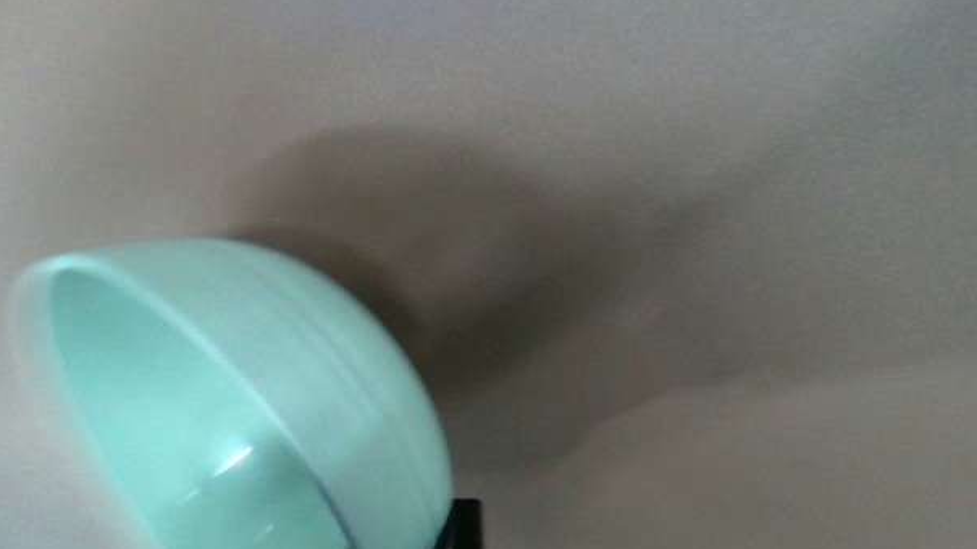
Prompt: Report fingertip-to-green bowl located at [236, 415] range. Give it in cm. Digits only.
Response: 8.1

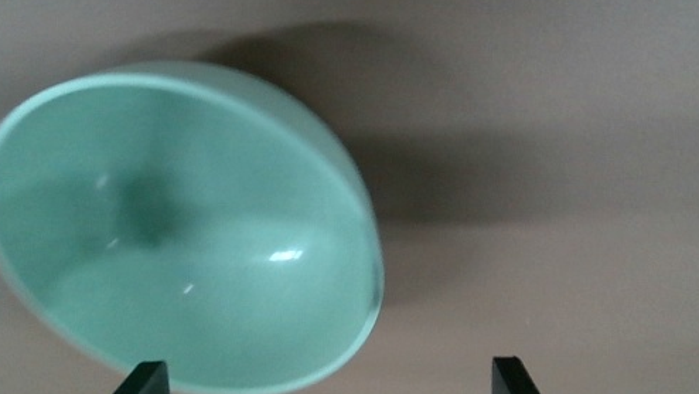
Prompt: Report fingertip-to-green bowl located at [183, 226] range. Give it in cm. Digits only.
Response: 10.1

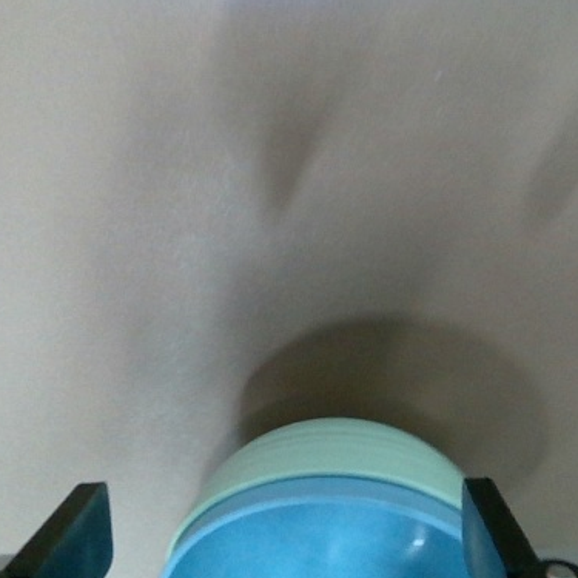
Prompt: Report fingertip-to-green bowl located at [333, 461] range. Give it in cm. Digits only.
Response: 3.9

